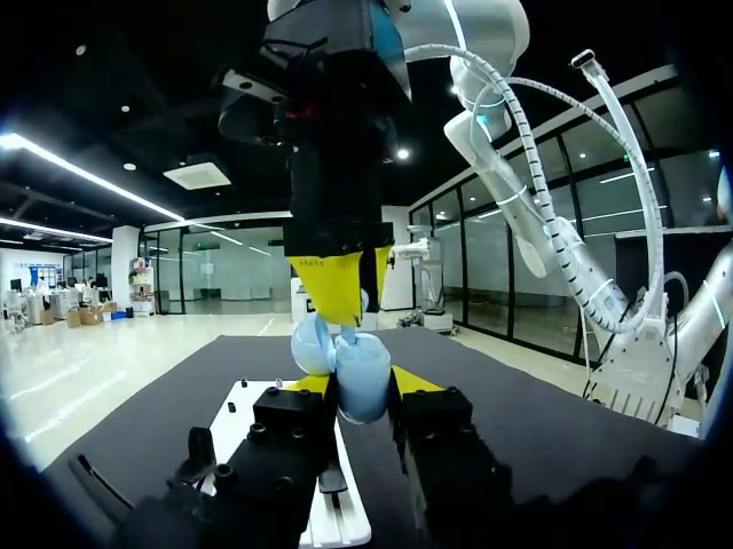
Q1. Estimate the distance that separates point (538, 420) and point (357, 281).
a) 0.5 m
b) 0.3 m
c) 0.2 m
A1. b

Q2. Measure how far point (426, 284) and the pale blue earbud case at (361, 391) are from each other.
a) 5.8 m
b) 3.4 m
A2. b

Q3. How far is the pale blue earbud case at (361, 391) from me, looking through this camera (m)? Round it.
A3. 0.1 m

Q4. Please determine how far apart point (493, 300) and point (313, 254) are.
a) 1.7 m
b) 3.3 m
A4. b

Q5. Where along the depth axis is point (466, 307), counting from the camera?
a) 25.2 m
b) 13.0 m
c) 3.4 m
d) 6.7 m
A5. c

